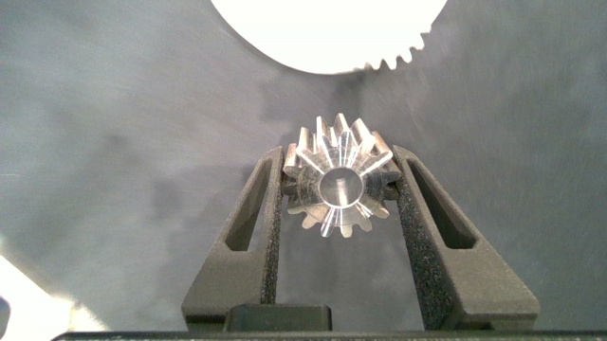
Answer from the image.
Distance (the spot at pixel (28, 166), the larger gear at (339, 185)) - 8.8 inches
the larger gear at (339, 185) distance to camera - 4.2 inches
depth to the spot at pixel (8, 225) - 8.6 inches
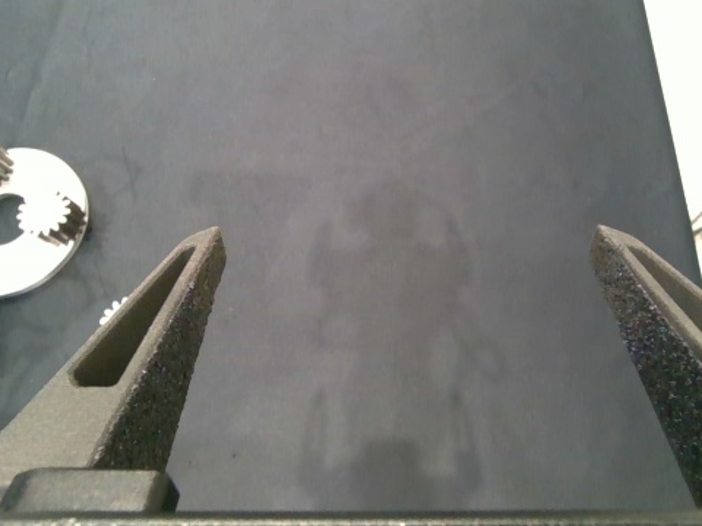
Distance (the plate at (6, 218), the spot at pixel (565, 503)) - 20.4 inches
the spot at pixel (644, 342) distance to camera - 3.9 inches
depth to the plate at (6, 218) - 16.8 inches
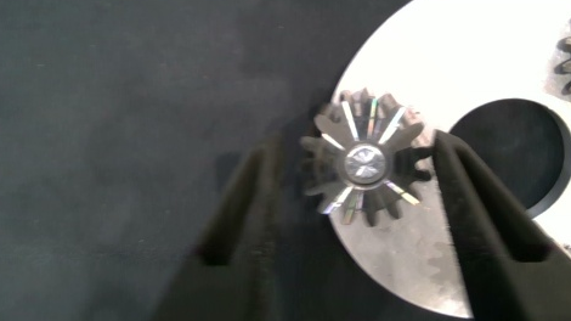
Distance (the white disc at (496, 52), the smaller gear at (363, 162)) - 2.4 inches
the white disc at (496, 52) distance to camera - 5.1 inches
depth to the spot at pixel (184, 60) - 6.2 inches
